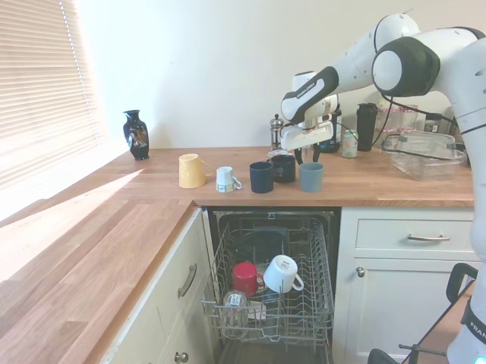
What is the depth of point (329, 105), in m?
0.915
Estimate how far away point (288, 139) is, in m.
1.056
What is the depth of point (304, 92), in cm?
82.4
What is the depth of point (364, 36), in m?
0.659
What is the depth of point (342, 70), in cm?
72.2
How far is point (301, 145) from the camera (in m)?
1.084
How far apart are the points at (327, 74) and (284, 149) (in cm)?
36.5
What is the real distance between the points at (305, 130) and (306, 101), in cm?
23.0
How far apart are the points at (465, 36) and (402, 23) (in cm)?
11.3
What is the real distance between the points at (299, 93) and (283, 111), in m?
0.091
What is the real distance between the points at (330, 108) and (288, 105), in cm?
13.5
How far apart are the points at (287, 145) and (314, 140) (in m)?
0.109
